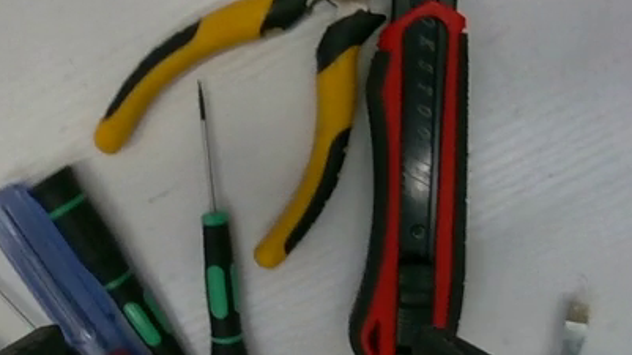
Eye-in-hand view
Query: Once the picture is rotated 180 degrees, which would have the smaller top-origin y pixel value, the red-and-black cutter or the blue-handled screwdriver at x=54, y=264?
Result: the blue-handled screwdriver
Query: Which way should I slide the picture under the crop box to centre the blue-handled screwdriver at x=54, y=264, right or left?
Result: right
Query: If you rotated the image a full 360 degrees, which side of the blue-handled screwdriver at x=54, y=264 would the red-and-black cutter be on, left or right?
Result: right
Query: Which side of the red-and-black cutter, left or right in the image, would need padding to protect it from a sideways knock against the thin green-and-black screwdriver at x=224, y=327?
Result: left
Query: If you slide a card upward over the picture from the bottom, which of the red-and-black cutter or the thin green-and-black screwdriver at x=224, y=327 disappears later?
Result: the red-and-black cutter
